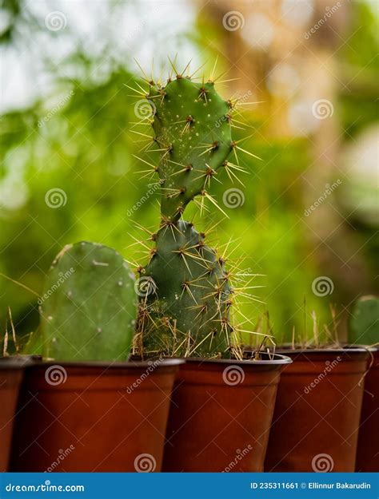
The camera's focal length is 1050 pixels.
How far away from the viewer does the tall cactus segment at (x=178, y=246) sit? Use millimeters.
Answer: Depth: 764 millimeters.
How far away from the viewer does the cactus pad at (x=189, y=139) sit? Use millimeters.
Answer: Depth: 769 millimeters.
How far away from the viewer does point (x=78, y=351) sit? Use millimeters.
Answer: Depth: 636 millimeters.
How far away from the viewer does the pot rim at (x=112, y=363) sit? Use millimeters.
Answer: Depth: 619 millimeters.
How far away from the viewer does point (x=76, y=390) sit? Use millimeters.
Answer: Depth: 624 millimeters.
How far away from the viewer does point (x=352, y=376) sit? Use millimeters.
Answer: Depth: 808 millimeters.
